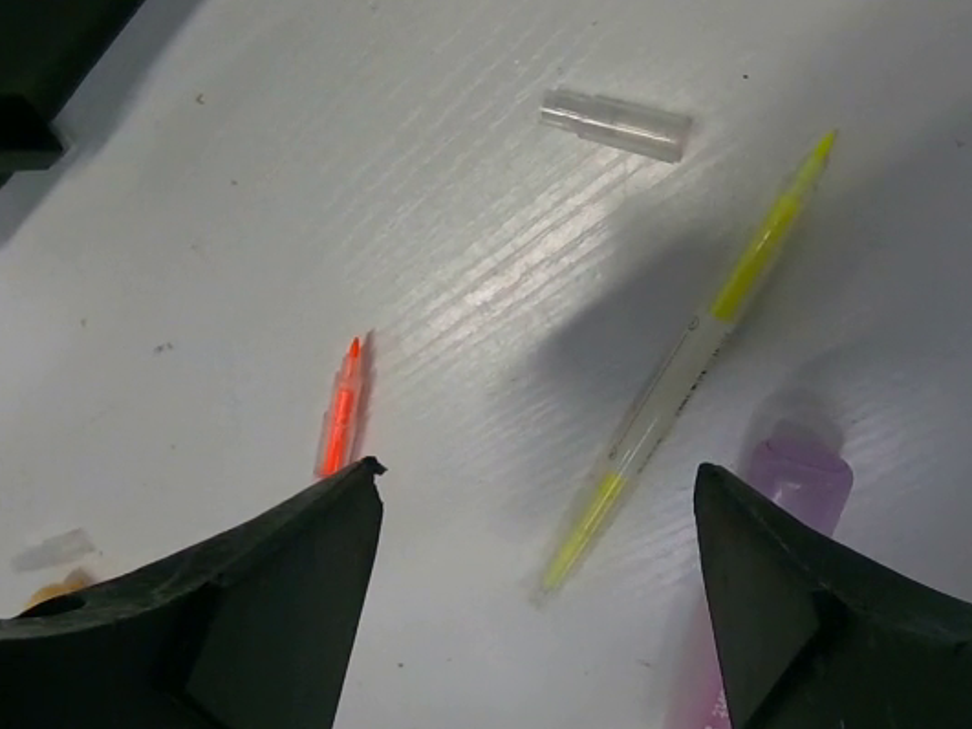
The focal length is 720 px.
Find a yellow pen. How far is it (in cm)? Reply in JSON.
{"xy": [663, 402], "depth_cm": 18.3}
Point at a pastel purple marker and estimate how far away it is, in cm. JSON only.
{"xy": [797, 471], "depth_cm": 17.6}
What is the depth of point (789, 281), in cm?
16.5
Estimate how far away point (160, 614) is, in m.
0.073
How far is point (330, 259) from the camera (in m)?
0.196
